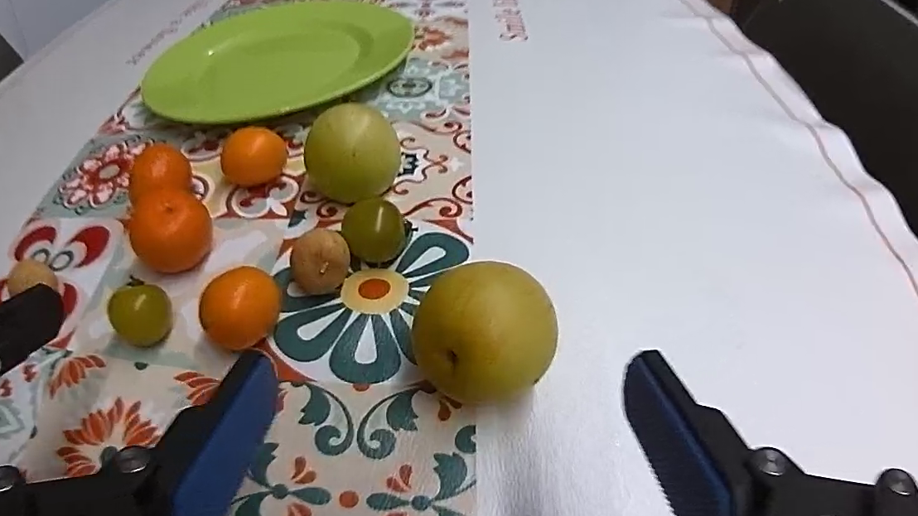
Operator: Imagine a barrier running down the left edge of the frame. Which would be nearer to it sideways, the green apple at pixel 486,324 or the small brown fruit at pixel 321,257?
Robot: the small brown fruit
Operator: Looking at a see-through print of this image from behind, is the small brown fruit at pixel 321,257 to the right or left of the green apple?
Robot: right
